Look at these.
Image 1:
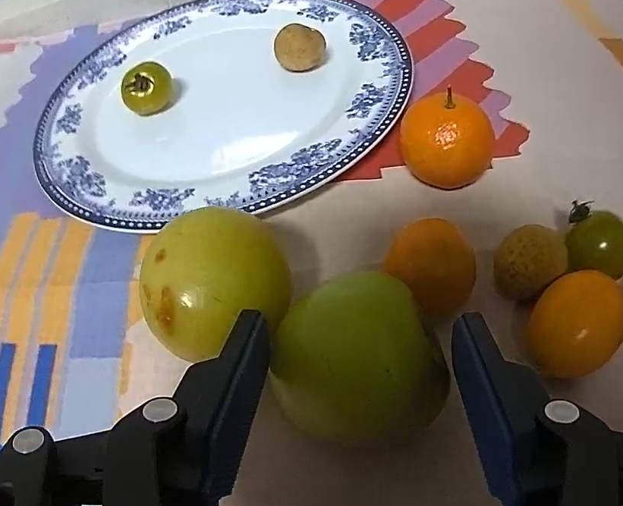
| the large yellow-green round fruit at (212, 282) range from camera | 12.5 centimeters. |
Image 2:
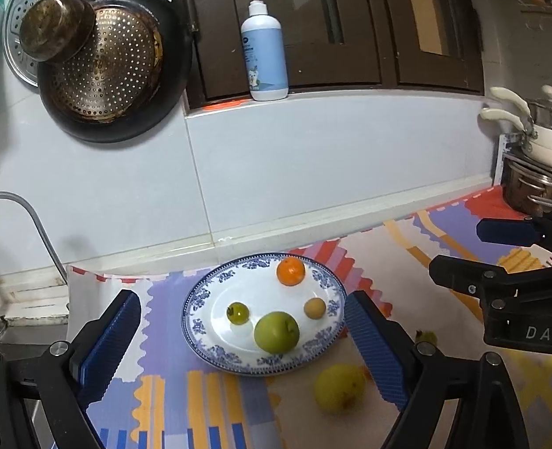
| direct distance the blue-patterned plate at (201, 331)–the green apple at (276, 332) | 10.6 centimeters. |
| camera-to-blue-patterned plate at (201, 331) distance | 31.1 centimeters. |
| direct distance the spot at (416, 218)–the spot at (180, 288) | 45.6 centimeters. |
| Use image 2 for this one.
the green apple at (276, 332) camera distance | 26.5 centimeters. |
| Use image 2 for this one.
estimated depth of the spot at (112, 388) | 23.4 centimeters. |
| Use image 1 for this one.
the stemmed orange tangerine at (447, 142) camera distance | 17.1 centimeters. |
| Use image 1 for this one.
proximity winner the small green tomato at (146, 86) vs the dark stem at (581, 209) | The dark stem. |
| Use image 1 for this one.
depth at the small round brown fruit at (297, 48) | 23.4 centimeters. |
